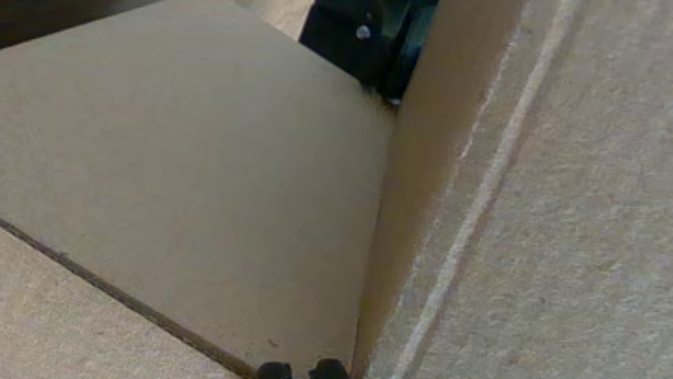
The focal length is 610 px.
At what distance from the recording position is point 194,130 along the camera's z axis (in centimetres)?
13.9

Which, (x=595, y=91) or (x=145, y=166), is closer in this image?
(x=595, y=91)

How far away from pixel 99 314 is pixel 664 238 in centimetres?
8.2

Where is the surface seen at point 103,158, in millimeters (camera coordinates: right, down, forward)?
(-45, -6, 113)

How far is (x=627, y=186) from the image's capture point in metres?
0.082

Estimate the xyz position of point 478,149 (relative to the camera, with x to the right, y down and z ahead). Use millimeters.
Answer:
(19, -5, 83)

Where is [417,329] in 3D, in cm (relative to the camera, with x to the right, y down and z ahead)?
(1.2, 2.2, 9.4)

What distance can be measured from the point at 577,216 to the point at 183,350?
6.1cm

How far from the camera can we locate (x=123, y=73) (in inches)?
5.70

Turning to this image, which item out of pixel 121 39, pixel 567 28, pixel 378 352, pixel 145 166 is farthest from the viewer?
pixel 121 39

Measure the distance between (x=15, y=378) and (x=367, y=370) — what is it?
5.9 centimetres

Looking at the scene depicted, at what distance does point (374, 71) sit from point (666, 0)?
0.231m

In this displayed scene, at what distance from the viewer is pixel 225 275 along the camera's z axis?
10.6cm

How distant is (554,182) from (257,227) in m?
0.061

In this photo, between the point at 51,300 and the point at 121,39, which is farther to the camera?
the point at 121,39

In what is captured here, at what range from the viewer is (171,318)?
0.303 ft

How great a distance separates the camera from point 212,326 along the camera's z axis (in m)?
0.096

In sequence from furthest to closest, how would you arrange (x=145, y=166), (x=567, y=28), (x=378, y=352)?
1. (x=145, y=166)
2. (x=378, y=352)
3. (x=567, y=28)

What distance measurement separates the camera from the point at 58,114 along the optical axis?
11.7 centimetres

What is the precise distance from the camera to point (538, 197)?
8.4 cm

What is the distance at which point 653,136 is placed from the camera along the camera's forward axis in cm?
7.9

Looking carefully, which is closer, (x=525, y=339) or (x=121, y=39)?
(x=525, y=339)
